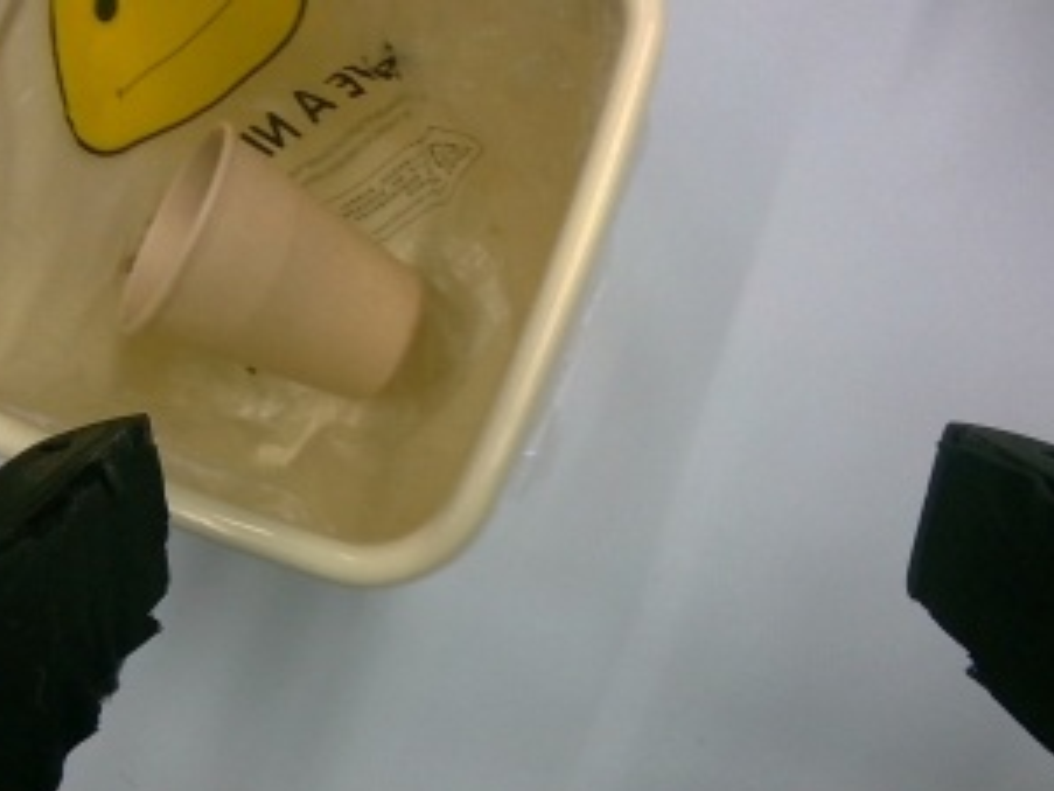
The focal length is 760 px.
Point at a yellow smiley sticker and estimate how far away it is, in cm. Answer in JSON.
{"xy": [169, 61], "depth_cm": 23.2}
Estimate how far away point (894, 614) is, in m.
0.286
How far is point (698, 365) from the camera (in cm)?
29.9
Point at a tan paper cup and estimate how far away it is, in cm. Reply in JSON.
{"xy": [274, 274], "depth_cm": 22.3}
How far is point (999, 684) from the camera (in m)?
0.079
